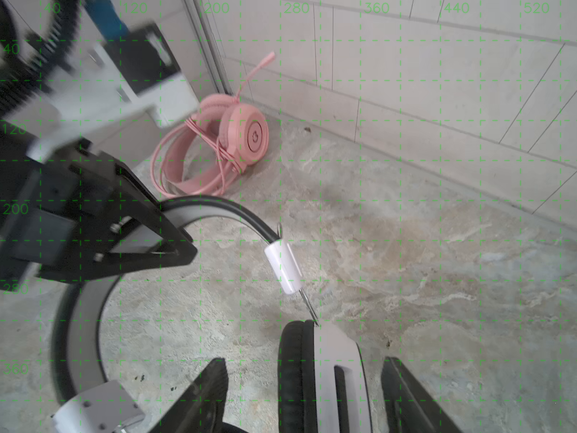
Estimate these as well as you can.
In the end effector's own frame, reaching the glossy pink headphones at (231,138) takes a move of 12 cm left, 3 cm up and 39 cm forward.
